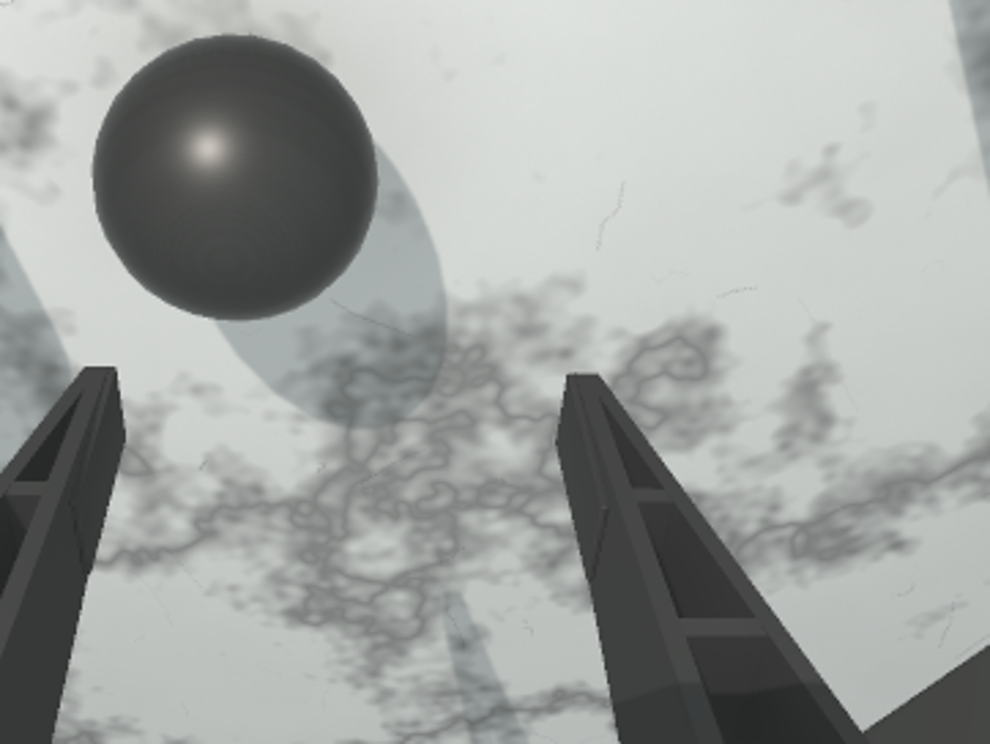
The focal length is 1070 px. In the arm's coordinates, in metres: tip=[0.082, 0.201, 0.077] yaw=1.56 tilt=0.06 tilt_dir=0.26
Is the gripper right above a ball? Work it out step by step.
Ball: at (233, 179)
Going straight down, the gripper lands at: (338, 28)
Offset right in the image ≈ -0.019 m
Offset up in the image ≈ -0.004 m
Image right, in the arm's axes = (cos(yaw), sin(yaw)) = (cos(1.56), sin(1.56)) = (0.011, 1.000)
Image up, in the arm's axes = (-sin(yaw), cos(yaw)) = (-1.000, 0.011)
Move = offset right × image right + offset up × image up = -0.019 × (0.011, 1.000) + (-0.004) × (-1.000, 0.011) = (0.004, -0.019) m
New position = tip + move = (0.082, 0.201) + (0.004, -0.019) = (0.086, 0.182) m
Distance to move = √(0.004² + (-0.019)²) = 0.019 m
Lined up (within 0.02 m)? 0.019 < 0.02, so yes
